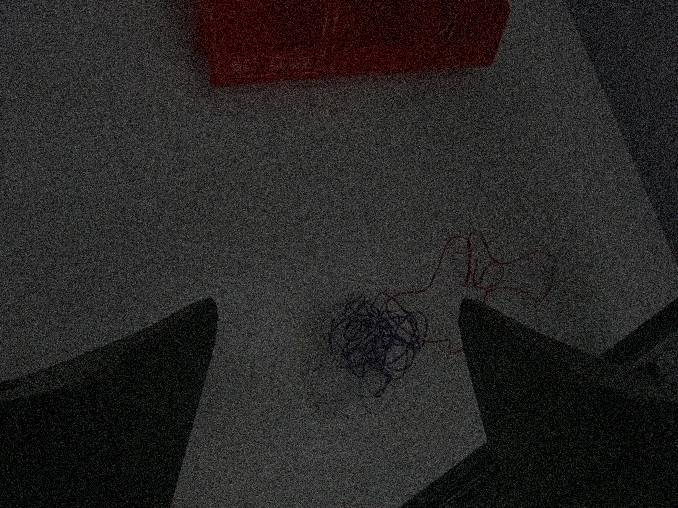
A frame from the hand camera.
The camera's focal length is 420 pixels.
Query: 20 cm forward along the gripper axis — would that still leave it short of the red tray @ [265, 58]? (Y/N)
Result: Y
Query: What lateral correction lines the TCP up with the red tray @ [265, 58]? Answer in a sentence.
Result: The lateral offset of the red tray @ [265, 58] from the gripper fingertips is 7.2 cm left.
